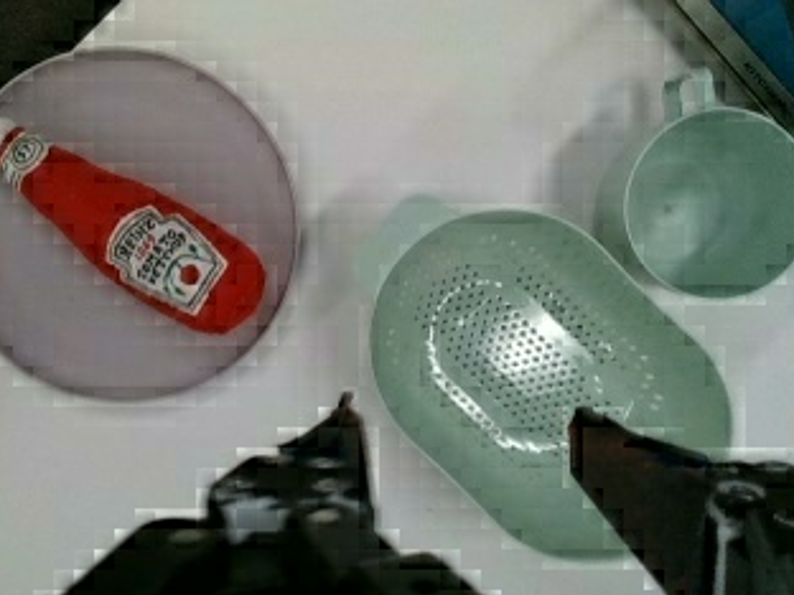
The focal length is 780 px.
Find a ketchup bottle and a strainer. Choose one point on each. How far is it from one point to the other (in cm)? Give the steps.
Ketchup bottle: pixel (123, 240), depth ≈ 51.7 cm
Strainer: pixel (545, 369), depth ≈ 54.5 cm
Difference in the image plane ≈ 29.9 cm
Depth difference = 54.5 - 51.7 = 2.8 cm
Distance = sqrt(difference in the image plane^2 + depth difference^2) = sqrt(29.9^2 + 2.8^2) = 30.0 cm
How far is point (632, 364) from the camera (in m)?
0.527
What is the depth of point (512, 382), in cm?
54.5
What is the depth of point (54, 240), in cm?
55.7
